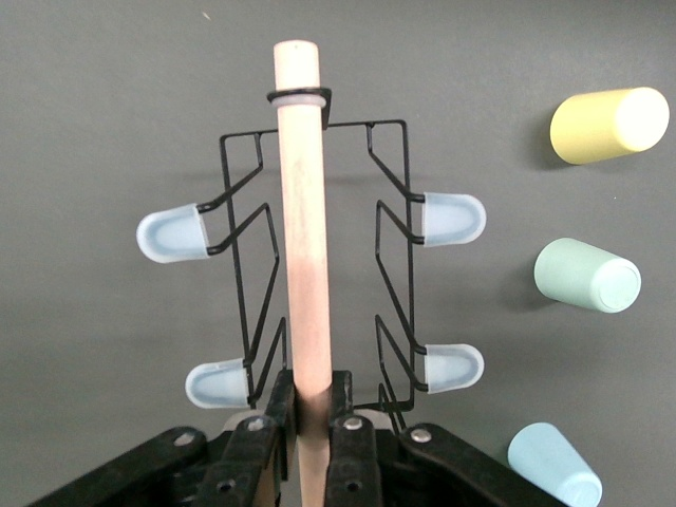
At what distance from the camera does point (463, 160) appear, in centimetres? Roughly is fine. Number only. 44
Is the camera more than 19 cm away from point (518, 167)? Yes
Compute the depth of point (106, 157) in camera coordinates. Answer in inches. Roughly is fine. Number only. 15
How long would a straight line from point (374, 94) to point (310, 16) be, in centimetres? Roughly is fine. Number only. 10
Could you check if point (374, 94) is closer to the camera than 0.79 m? Yes
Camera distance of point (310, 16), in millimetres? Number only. 395
